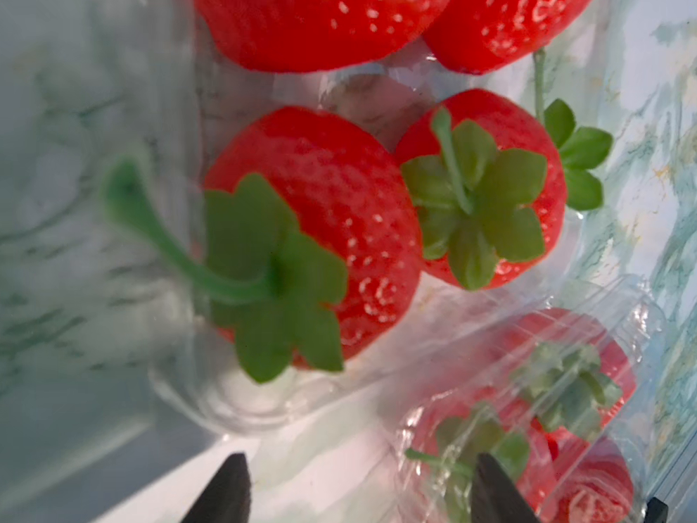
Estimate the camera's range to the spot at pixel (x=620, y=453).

6.5 inches

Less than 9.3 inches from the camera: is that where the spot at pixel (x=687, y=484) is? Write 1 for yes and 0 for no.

0

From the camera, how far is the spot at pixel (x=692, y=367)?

13.9 inches

